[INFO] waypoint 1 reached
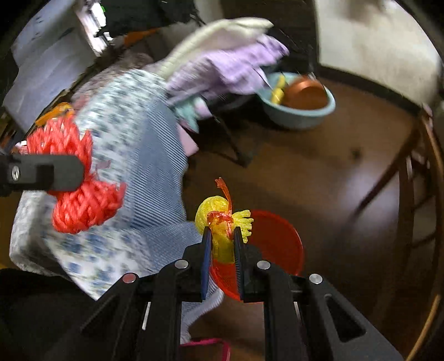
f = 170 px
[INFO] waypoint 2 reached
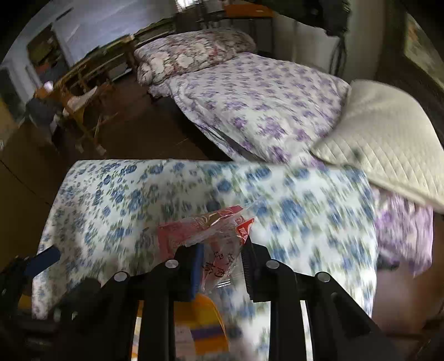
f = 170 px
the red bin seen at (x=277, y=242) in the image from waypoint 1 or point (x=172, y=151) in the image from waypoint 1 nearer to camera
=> red bin seen at (x=277, y=242) in the image from waypoint 1
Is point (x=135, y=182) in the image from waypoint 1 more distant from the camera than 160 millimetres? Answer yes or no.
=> yes
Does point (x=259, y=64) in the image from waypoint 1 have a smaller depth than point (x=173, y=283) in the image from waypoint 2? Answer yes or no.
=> no
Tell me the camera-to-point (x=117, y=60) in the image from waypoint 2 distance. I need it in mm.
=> 1197
